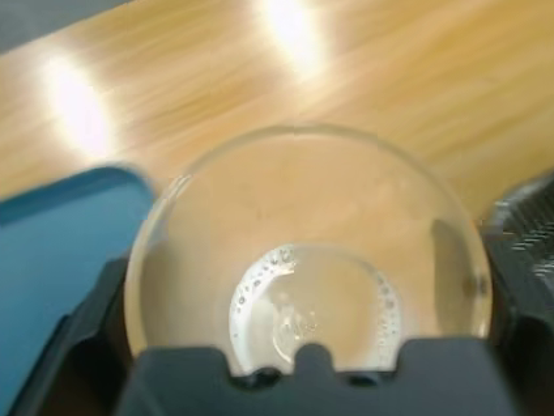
The point at <395, 28> lies at roughly 34.5 centimeters from the camera.
The camera is separated from the point at <540, 49> by 32.0 centimeters.
Along the depth axis, the point at <18, 20> lies beyond the point at <478, 192> by 127.9 centimeters.
Compared with the point at <89, 277>, the point at <191, 100> is farther from the lens by 6.1 centimeters.
The camera is separated from the point at <537, 245> by 23.0 centimeters.
